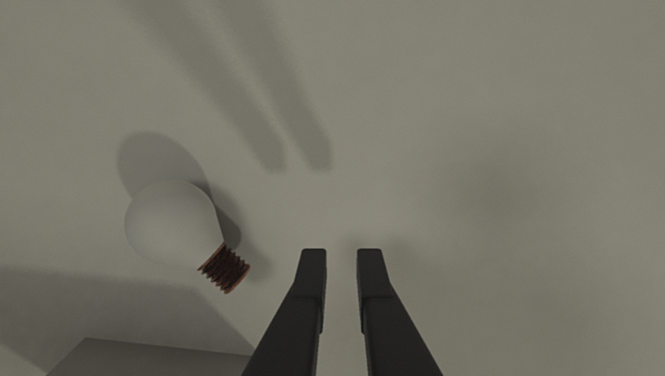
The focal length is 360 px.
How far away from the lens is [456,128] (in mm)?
163

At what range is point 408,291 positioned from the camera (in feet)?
0.60

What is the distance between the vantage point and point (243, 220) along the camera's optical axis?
0.17 meters

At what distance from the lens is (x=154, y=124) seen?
0.16 m

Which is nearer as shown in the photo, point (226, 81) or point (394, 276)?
point (226, 81)

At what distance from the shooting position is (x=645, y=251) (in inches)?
6.99

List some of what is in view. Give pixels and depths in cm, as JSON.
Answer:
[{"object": "bulb", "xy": [182, 233], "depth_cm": 14.2}]

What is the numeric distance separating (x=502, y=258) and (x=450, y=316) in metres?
0.04

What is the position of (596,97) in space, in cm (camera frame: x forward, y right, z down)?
(15.9, 11.6, -4.0)

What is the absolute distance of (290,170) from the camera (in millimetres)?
169

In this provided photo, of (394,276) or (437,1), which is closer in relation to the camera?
(437,1)

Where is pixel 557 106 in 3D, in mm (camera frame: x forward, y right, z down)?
(161, 100, -36)

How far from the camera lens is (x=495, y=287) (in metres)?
0.18

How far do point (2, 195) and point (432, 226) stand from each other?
207mm

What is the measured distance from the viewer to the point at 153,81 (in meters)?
0.16

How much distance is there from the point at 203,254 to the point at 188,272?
0.04 metres

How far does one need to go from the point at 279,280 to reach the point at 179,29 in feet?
0.41
